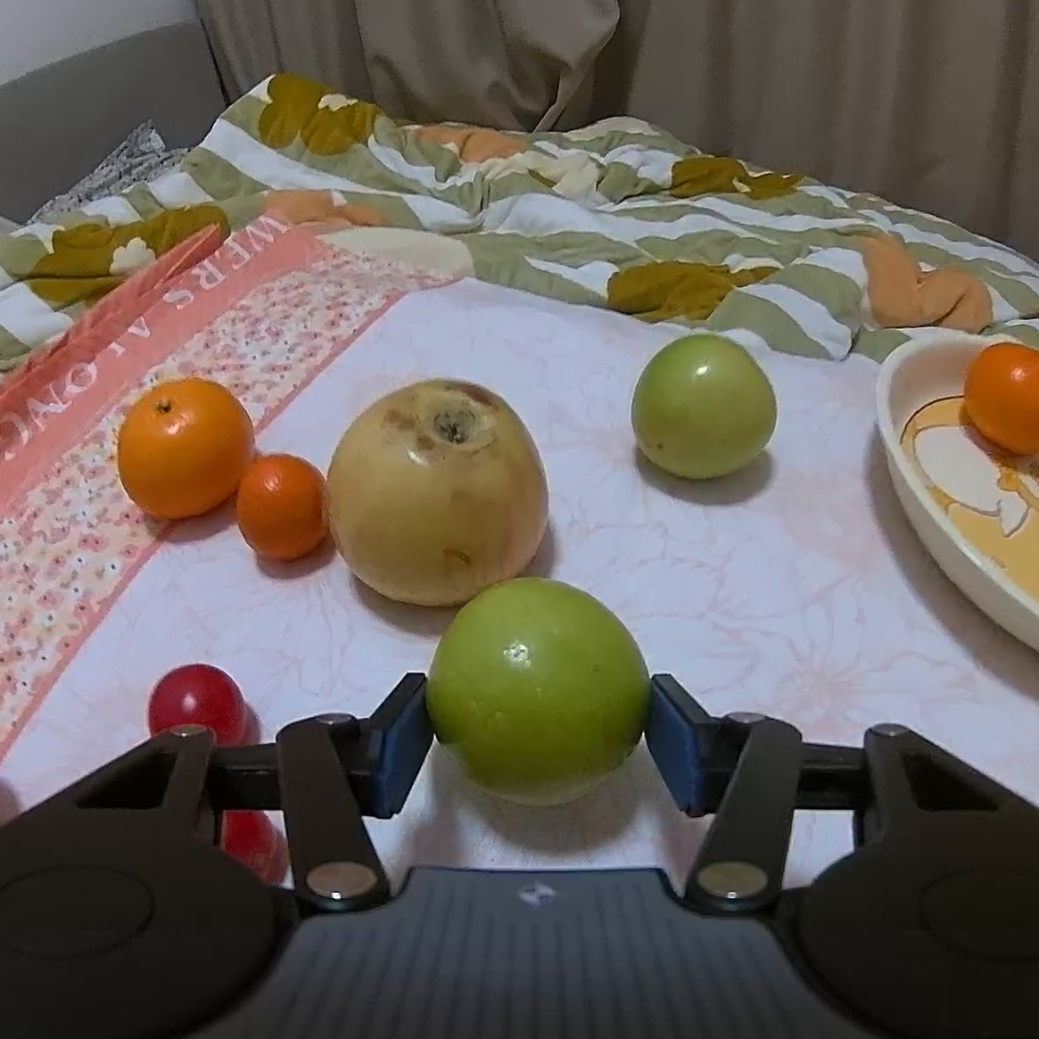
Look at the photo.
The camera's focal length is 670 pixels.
- required jaw opening for the green apple @ (537,683) (cm): 4.2
- 3D distance between the cream ceramic bowl @ (919,374) and the green apple @ (537,683) (cm): 25.6
- camera proximity the green apple @ (537,683) vs the cream ceramic bowl @ (919,374): green apple
